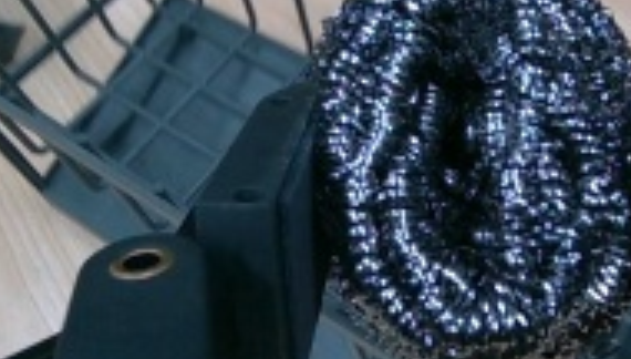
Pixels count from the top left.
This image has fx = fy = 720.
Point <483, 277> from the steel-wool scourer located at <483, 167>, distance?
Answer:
14 millimetres
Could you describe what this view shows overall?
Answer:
A shiny, coiled metal scourer fills the right side of the view, next to dark gripper parts. Behind them, a dark grey rack or basket with a grid base sits on a pale, wood-look surface.
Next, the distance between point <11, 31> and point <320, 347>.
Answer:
199 millimetres
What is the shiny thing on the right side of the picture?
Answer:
A metal scourer
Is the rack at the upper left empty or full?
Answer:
The part of it that can be seen looks empty.
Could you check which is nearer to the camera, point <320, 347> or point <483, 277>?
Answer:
point <483, 277>
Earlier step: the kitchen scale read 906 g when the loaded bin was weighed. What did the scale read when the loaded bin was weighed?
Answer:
906 g
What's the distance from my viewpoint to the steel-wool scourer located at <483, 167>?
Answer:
90 millimetres
